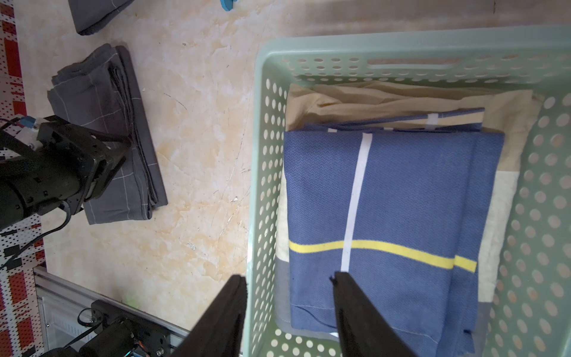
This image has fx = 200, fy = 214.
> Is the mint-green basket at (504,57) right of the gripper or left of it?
Right, as far as I can tell.
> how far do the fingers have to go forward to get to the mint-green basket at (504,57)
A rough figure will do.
Roughly 10 centimetres ahead of the tips.
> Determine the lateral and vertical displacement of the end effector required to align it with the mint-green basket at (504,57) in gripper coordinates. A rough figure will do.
Go 15 centimetres to the right and 10 centimetres up.
